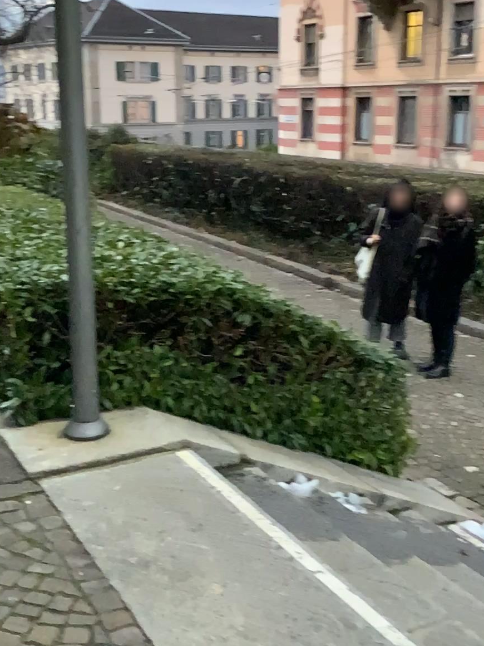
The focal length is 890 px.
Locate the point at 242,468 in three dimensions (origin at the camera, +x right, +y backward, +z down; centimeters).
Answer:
(0, -414, 68)

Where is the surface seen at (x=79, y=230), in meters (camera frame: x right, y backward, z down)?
(-0.71, -3.87, -0.40)

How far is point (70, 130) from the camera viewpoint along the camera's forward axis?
3.71m

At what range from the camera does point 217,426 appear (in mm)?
4597

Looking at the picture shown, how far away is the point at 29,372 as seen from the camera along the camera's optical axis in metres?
4.49

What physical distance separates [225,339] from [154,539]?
1749 mm

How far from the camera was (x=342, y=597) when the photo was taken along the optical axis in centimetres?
284

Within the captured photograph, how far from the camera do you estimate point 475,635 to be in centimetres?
287

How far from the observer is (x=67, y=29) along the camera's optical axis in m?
3.62

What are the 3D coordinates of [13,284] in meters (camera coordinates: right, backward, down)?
(-1.14, -4.41, -0.19)

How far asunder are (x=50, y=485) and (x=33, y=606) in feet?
2.99

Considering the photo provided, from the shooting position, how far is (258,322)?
4825 millimetres

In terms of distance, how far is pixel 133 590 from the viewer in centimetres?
290

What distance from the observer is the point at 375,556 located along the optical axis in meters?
3.50
